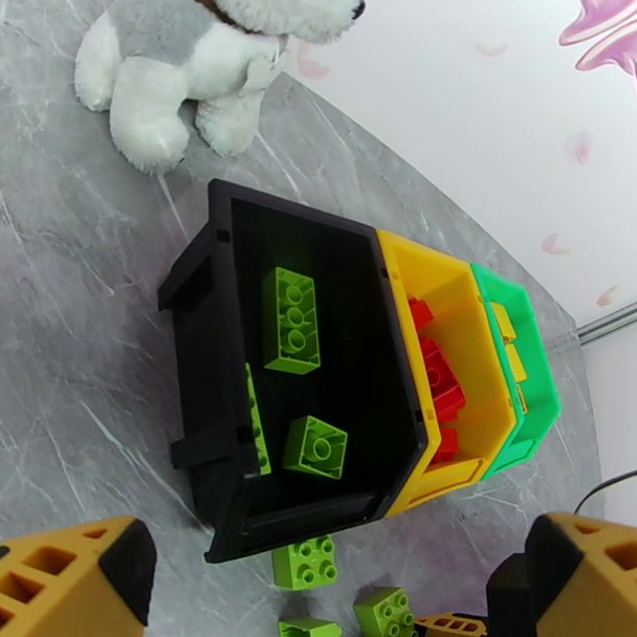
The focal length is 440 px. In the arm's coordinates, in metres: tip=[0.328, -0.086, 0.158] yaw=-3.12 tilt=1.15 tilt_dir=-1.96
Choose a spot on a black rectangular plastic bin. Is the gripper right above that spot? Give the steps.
Black rectangular plastic bin: at (361, 390)
Where the gripper would land: (147, 532)
Gap right in the image ≈ 0.107 m
Gap up in the image ≈ 0.096 m
Image right, in the arm's axes = (cos(yaw), sin(yaw)) = (cos(-3.12), sin(-3.12)) = (-1.000, -0.022)
Image up, in the arm's axes = (-sin(yaw), cos(yaw)) = (0.022, -1.000)
Move = gap right × image right + gap up × image up = 0.107 × (-1.000, -0.022) + 0.096 × (0.022, -1.000) = (-0.105, -0.098) m
Goal = tip + move = (0.328, -0.086) + (-0.105, -0.098) = (0.223, -0.184) m
Distance to move = √((-0.105)² + (-0.098)²) = 0.144 m
Lined up (within 0.02 m)? 0.144 ≥ 0.02, so no
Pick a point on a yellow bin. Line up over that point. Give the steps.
Yellow bin: at (426, 275)
Where the gripper would land: (147, 532)
Gap right in the image ≈ 0.165 m
Gap up in the image ≈ 0.202 m
Image right, in the arm's axes = (cos(yaw), sin(yaw)) = (cos(-3.12), sin(-3.12)) = (-1.000, -0.022)
Image up, in the arm's axes = (-sin(yaw), cos(yaw)) = (0.022, -1.000)
Move = gap right × image right + gap up × image up = 0.165 × (-1.000, -0.022) + 0.202 × (0.022, -1.000) = (-0.161, -0.206) m
Goal = tip + move = (0.328, -0.086) + (-0.161, -0.206) = (0.167, -0.292) m
Distance to move = √((-0.161)² + (-0.206)²) = 0.261 m
Lined up already (within 0.02 m)? 0.261 ≥ 0.02, so no
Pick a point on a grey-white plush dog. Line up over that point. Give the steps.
Grey-white plush dog: at (150, 56)
Where the gripper would land: (147, 532)
Gap right in the image ≈ -0.090 m
Gap up in the image ≈ 0.239 m
Image right, in the arm's axes = (cos(yaw), sin(yaw)) = (cos(-3.12), sin(-3.12)) = (-1.000, -0.022)
Image up, in the arm's axes = (-sin(yaw), cos(yaw)) = (0.022, -1.000)
Move = gap right × image right + gap up × image up = -0.090 × (-1.000, -0.022) + 0.239 × (0.022, -1.000) = (0.095, -0.237) m
Goal = tip + move = (0.328, -0.086) + (0.095, -0.237) = (0.423, -0.323) m
Distance to move = √(0.095² + (-0.237)²) = 0.255 m
Lined up already (within 0.02 m)? 0.255 ≥ 0.02, so no
